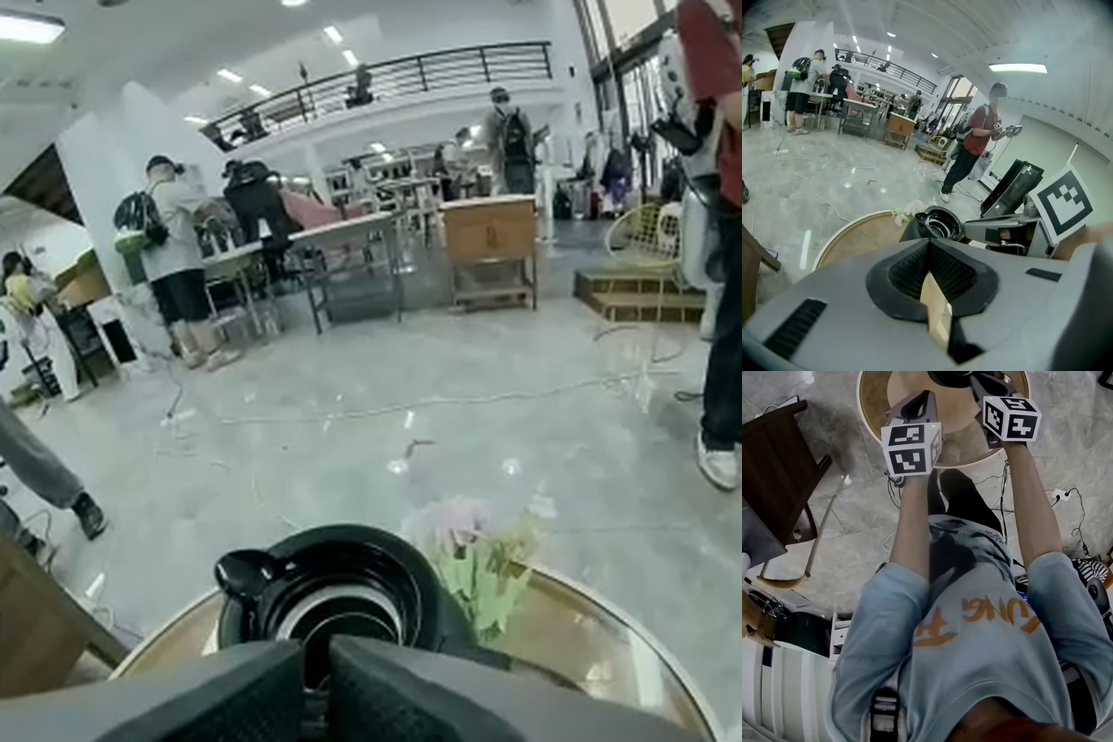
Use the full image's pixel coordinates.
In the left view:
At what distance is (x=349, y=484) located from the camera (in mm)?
1151

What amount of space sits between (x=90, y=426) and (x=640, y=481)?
313.2 centimetres

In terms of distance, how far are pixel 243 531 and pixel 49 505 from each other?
4.337 feet

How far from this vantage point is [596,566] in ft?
2.399

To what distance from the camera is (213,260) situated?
2.755 metres

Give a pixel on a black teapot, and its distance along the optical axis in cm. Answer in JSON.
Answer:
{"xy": [330, 591], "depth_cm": 14.1}

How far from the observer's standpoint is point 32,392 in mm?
3404

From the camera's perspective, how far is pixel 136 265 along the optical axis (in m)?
2.881

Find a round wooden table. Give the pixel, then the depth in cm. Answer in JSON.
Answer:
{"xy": [615, 646], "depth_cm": 23.2}

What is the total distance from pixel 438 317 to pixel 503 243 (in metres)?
0.650

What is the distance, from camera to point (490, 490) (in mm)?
1022

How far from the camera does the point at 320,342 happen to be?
258.8cm

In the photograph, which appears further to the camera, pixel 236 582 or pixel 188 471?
pixel 188 471

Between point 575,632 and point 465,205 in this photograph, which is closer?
point 575,632

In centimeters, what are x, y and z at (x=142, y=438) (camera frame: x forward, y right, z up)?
(178.8, -129.3, -33.8)

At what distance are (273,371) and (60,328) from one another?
2601 millimetres

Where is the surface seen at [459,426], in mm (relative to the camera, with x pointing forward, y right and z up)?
(1355, 338, -200)

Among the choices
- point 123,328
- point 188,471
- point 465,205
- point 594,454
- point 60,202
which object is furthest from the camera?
point 60,202

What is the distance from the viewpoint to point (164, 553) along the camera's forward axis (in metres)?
0.962
